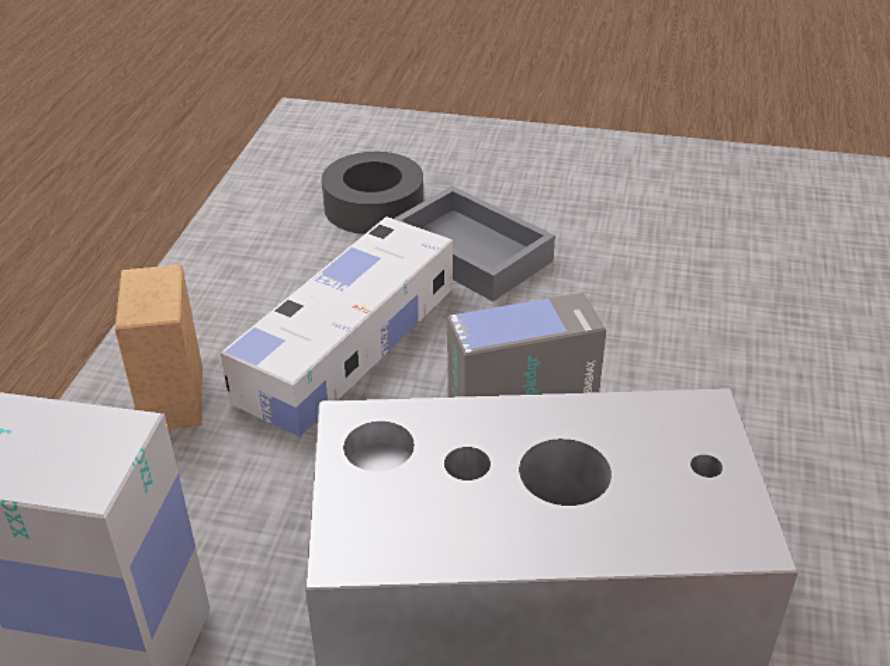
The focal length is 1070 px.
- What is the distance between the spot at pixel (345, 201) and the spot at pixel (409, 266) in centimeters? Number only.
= 8.4
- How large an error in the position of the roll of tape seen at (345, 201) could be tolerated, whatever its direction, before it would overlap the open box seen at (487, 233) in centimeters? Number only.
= 0.7
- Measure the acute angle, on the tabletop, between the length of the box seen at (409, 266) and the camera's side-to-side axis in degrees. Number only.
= 58
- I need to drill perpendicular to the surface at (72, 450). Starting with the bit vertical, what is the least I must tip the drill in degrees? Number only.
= 0
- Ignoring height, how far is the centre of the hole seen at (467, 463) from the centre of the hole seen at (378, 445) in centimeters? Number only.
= 2.9
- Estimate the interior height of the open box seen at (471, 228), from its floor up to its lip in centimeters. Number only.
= 1.2
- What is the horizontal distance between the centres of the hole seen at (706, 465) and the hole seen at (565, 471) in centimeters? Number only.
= 4.5
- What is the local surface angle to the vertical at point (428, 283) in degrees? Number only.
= 0
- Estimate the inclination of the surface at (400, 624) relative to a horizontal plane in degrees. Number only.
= 90
